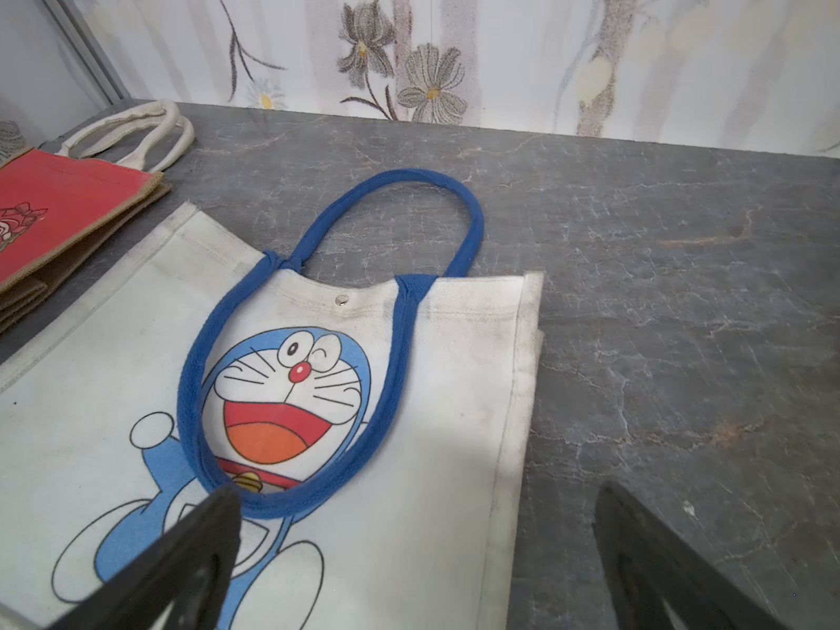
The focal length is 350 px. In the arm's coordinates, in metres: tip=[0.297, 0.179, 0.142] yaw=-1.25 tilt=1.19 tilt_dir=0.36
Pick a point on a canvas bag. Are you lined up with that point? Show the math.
Canvas bag: at (48, 475)
Going straight down, the gripper lands at: (435, 574)
Gap right in the picture ≈ -0.243 m
Gap up in the picture ≈ 0.046 m
Picture right, in the arm's axes = (cos(yaw), sin(yaw)) = (cos(-1.25), sin(-1.25)) = (0.315, -0.949)
Picture up, in the arm's axes = (-sin(yaw), cos(yaw)) = (0.949, 0.315)
Move = gap right × picture right + gap up × picture up = -0.243 × (0.315, -0.949) + 0.046 × (0.949, 0.315) = (-0.033, 0.245) m
Goal = tip + move = (0.297, 0.179) + (-0.033, 0.245) = (0.264, 0.424) m
Length of the move = √((-0.033)² + 0.245²) = 0.247 m
Lined up (within 0.02 m)? 0.247 ≥ 0.02, so no
